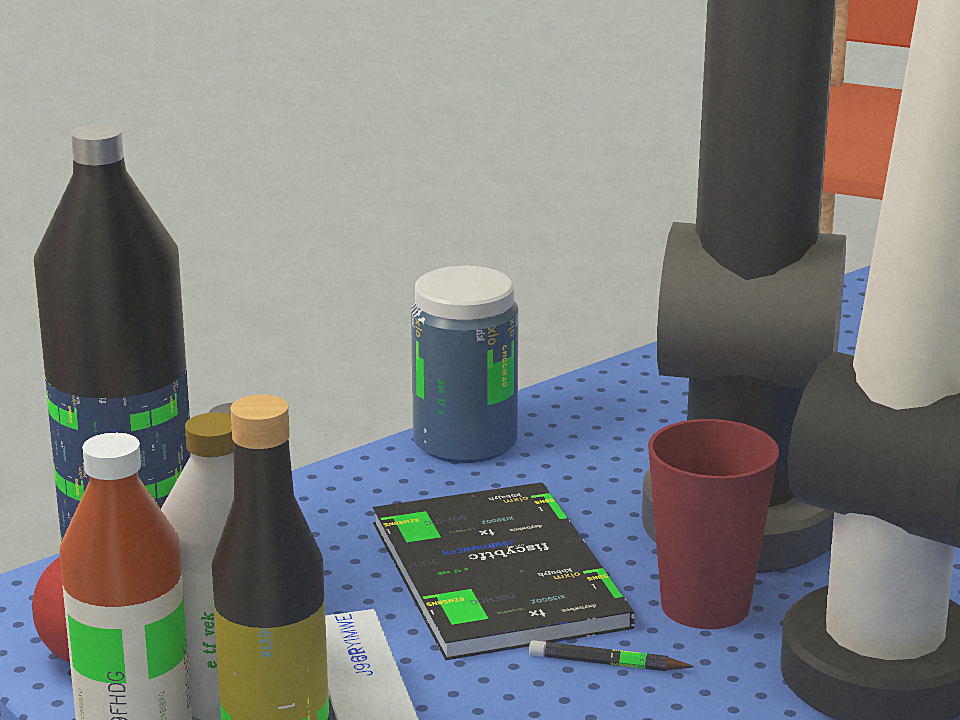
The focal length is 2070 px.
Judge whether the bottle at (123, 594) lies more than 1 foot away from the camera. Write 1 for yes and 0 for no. 1
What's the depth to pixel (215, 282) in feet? 12.0 feet
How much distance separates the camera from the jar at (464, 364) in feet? 4.9 feet
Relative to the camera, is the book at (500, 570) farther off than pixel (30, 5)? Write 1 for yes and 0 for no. 0
